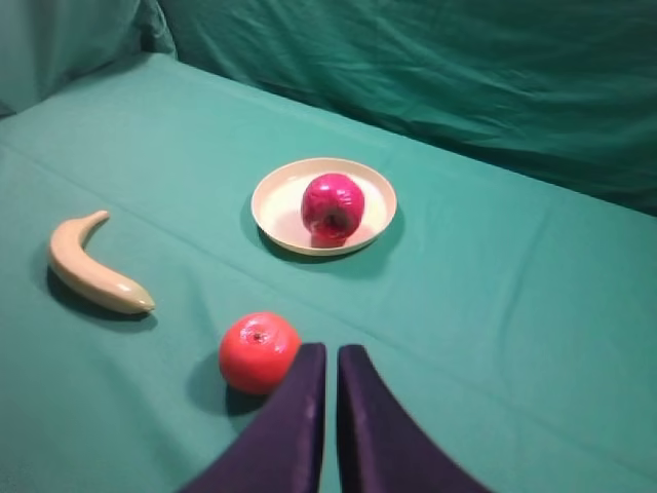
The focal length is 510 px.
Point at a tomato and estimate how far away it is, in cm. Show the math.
Location: (259, 352)
Edges: (235, 388), (277, 316)
Span in pixels = √((277 - 235)² + (388 - 316)²) = 83 px
True span ≈ 7.3 cm
Depth = focal length · true span / span in pixels = 510 · 7.3 / 83 = 44.9 cm
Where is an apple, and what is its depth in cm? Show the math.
Location: (331, 207)
Edges: (329, 245), (336, 174)
Span in pixels = √((336 - 329)² + (245 - 174)²) = 71 px
True span ≈ 8.6 cm
Depth = focal length · true span / span in pixels = 510 · 8.6 / 71 = 61.8 cm
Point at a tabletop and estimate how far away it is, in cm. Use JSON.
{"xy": [513, 340], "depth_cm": 51.0}
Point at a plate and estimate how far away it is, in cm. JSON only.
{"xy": [276, 195], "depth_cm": 67.5}
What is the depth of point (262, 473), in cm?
6.9
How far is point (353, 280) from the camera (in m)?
0.57
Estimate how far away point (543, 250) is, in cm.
60.0
